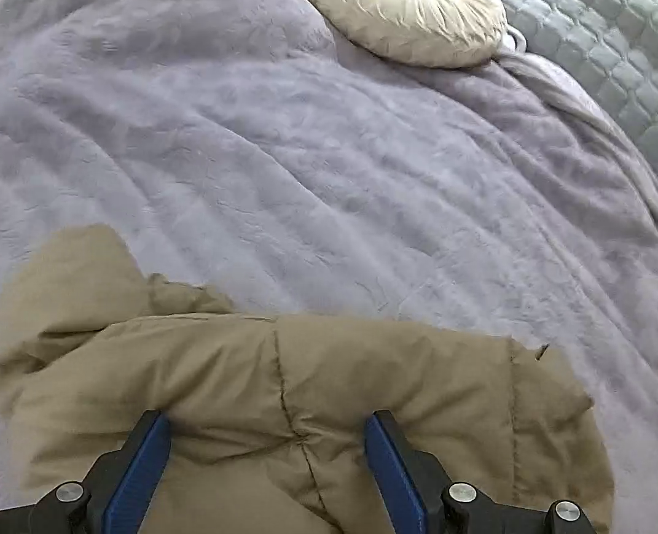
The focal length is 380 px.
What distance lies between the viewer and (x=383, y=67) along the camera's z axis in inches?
22.74

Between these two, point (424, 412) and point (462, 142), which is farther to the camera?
point (462, 142)

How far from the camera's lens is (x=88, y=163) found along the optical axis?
30.4 cm

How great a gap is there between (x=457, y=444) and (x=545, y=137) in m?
0.552

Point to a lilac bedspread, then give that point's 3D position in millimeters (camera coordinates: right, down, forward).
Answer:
[203, 145], at (-120, -124, 350)

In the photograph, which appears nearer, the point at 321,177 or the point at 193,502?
the point at 193,502

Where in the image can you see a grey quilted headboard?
(634, 83)

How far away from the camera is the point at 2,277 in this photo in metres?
0.223

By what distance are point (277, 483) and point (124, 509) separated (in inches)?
2.28

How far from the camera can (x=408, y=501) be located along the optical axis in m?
0.077

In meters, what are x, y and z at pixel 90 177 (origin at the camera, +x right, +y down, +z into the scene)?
(-0.217, -0.092, 0.298)

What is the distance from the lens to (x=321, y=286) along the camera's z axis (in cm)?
29.4

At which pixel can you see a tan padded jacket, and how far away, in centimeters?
(265,452), 11.7 centimeters

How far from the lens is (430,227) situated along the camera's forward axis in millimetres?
362

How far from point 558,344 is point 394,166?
9.88 inches

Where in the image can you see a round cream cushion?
(406, 3)

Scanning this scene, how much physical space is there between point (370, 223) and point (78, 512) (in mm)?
317

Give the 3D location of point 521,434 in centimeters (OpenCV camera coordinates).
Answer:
(7.5, 5.9, 12.1)

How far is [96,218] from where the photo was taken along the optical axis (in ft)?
0.911

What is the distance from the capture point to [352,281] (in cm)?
30.4

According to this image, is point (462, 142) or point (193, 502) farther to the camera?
point (462, 142)
